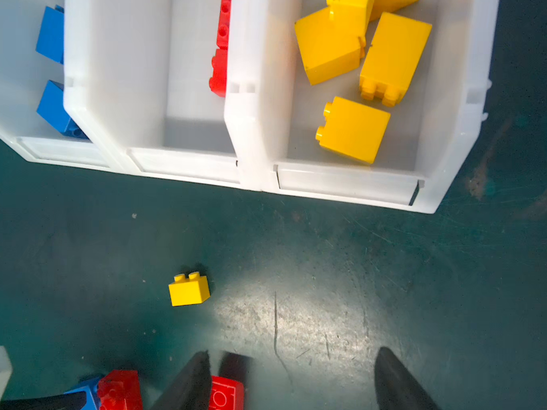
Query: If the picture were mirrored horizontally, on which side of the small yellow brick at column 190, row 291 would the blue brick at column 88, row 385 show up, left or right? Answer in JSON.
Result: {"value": "right"}
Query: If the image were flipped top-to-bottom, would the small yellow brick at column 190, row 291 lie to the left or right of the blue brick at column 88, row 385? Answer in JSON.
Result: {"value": "right"}
